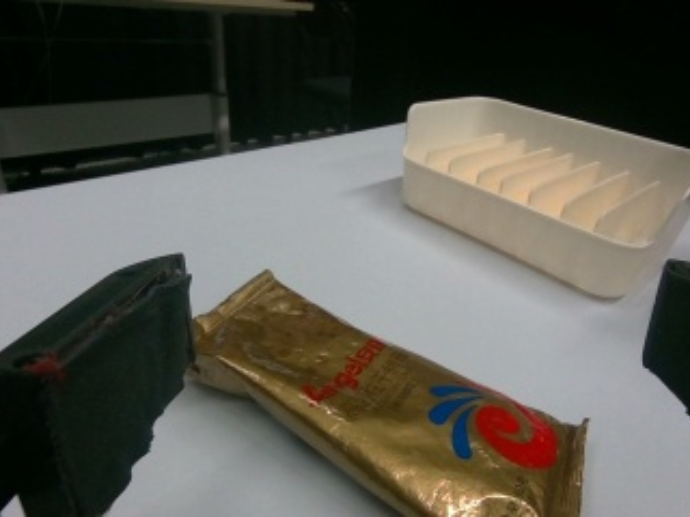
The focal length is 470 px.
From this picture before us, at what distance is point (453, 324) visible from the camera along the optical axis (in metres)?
0.30

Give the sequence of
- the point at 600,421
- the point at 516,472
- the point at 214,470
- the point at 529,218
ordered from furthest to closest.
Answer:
the point at 529,218 → the point at 600,421 → the point at 214,470 → the point at 516,472

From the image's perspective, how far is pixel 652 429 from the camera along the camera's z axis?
23.1 cm

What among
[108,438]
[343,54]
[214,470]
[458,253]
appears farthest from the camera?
[343,54]

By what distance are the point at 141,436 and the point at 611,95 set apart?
1074 millimetres

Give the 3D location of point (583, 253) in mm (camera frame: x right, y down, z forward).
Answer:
(169, -4, 320)

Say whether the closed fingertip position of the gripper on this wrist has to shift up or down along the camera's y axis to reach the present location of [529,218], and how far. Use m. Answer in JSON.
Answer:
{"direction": "up", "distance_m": 0.037}

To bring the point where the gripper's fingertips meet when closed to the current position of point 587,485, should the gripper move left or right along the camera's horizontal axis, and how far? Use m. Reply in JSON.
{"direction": "right", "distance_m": 0.092}

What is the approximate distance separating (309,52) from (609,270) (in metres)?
2.50

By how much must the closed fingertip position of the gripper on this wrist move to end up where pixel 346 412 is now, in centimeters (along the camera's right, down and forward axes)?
(-1.6, 5.6, 8.2)

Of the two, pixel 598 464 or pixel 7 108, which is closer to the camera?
pixel 598 464

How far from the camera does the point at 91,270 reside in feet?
1.06

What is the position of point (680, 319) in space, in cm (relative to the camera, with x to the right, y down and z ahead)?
(5.9, 1.1, 7.8)

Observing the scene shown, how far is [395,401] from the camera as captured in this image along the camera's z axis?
7.99 inches

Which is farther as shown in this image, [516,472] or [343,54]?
[343,54]

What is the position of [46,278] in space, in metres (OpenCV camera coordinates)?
(-0.191, 0.013, 0.311)

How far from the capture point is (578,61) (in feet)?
3.17

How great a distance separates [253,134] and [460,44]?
5.013ft

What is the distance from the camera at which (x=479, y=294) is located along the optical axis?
329 millimetres

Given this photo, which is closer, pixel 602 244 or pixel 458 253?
pixel 602 244

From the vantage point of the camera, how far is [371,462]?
0.581 ft

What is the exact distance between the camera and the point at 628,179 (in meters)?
0.39

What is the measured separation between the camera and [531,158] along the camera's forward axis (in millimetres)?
418

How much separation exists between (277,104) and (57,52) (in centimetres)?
114.3

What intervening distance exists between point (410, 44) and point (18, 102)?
1.27 meters

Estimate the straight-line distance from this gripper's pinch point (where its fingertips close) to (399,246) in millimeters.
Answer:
271

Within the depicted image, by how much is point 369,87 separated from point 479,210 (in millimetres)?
1310
